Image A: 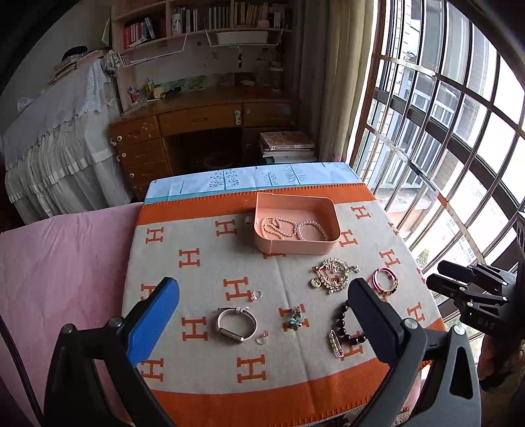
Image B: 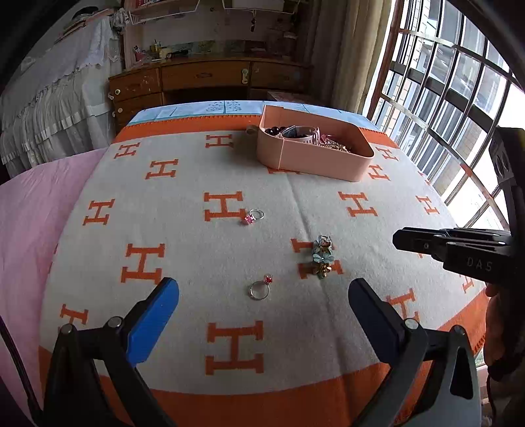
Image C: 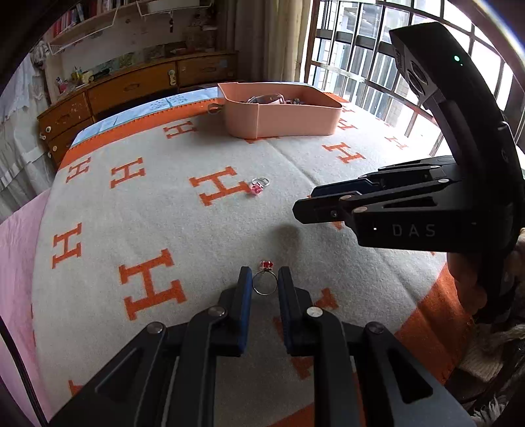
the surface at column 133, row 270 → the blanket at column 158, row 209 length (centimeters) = 6
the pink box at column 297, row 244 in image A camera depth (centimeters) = 37
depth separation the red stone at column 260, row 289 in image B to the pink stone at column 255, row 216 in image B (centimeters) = 5
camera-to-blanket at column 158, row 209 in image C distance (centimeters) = 16
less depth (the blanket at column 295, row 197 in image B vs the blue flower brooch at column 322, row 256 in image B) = blue flower brooch
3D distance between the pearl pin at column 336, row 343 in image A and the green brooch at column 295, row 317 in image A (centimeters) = 9
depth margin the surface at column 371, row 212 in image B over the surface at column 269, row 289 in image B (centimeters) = 7
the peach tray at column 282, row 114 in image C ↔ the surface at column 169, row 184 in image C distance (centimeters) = 16
